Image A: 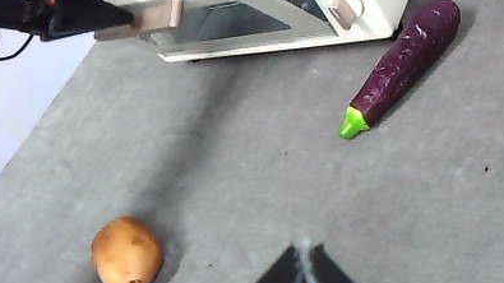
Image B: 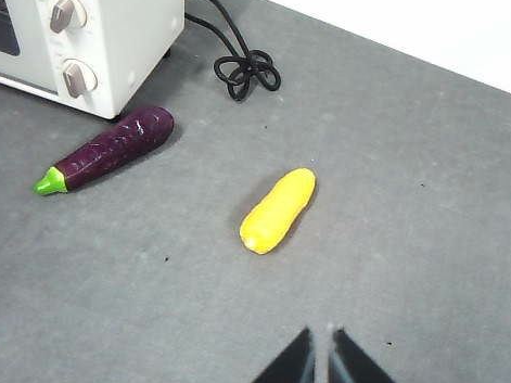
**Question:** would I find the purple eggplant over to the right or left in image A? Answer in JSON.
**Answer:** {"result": "right"}

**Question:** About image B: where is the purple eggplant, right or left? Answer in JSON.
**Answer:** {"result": "left"}

